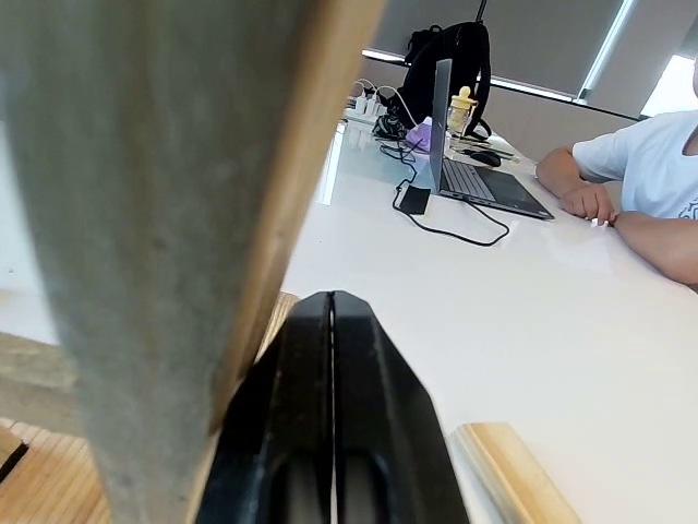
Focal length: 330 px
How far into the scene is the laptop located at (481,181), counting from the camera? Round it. About 79 cm
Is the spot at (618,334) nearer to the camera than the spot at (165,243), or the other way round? The spot at (165,243)
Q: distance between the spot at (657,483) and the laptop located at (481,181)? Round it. About 69 cm
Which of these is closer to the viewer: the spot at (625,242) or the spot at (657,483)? The spot at (657,483)
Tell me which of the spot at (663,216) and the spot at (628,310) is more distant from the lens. The spot at (663,216)
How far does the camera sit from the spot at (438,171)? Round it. About 69 cm
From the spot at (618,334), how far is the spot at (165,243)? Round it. About 48 cm
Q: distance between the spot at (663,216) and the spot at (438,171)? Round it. About 45 cm
